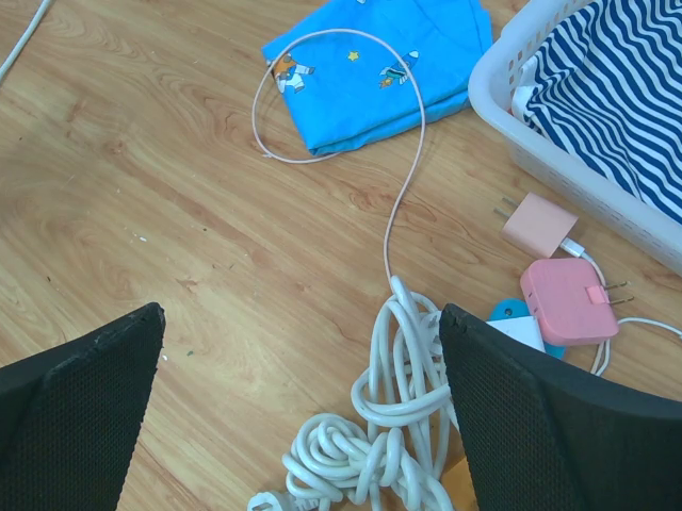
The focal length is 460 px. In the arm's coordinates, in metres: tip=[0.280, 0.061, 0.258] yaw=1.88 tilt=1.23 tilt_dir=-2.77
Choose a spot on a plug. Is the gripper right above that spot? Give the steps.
Plug: pixel (537, 228)
Where the gripper would land: (363, 376)
Offset right in the image ≈ 0.140 m
Offset up in the image ≈ 0.109 m
Image right, in the arm's axes = (cos(yaw), sin(yaw)) = (cos(1.88), sin(1.88)) = (-0.304, 0.953)
Image up, in the arm's axes = (-sin(yaw), cos(yaw)) = (-0.953, -0.304)
Move = offset right · image right + offset up · image up = 0.140 · (-0.304, 0.953) + 0.109 · (-0.953, -0.304) = (-0.146, 0.100) m
Goal = tip + move = (0.280, 0.061) + (-0.146, 0.100) = (0.134, 0.161) m
Length of the move = √((-0.146)² + 0.100²) = 0.177 m
Lined up (within 0.02 m)? 0.177 ≥ 0.02, so no
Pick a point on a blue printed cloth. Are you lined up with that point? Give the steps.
Blue printed cloth: pixel (346, 89)
Where the gripper would land: (363, 376)
Offset right in the image ≈ -0.007 m
Offset up in the image ≈ 0.265 m
Image right, in the arm's axes = (cos(yaw), sin(yaw)) = (cos(1.88), sin(1.88)) = (-0.304, 0.953)
Image up, in the arm's axes = (-sin(yaw), cos(yaw)) = (-0.953, -0.304)
Move = offset right · image right + offset up · image up = -0.007 · (-0.304, 0.953) + 0.265 · (-0.953, -0.304) = (-0.250, -0.087) m
Goal = tip + move = (0.280, 0.061) + (-0.250, -0.087) = (0.030, -0.026) m
Length of the move = √((-0.250)² + (-0.087)²) = 0.265 m
Lined up (within 0.02 m)? 0.265 ≥ 0.02, so no
